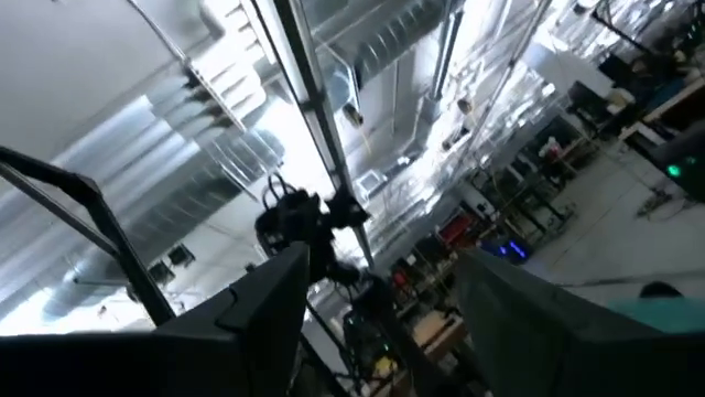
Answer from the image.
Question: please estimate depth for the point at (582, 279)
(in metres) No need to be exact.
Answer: about 3.5 metres

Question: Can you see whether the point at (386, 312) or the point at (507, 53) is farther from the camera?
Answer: the point at (507, 53)

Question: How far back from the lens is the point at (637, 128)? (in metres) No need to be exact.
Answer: about 3.3 metres

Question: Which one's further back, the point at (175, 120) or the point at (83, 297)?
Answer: the point at (83, 297)

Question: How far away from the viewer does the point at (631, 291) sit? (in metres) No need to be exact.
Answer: about 2.7 metres

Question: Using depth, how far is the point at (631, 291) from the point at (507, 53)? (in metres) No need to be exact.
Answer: about 3.9 metres

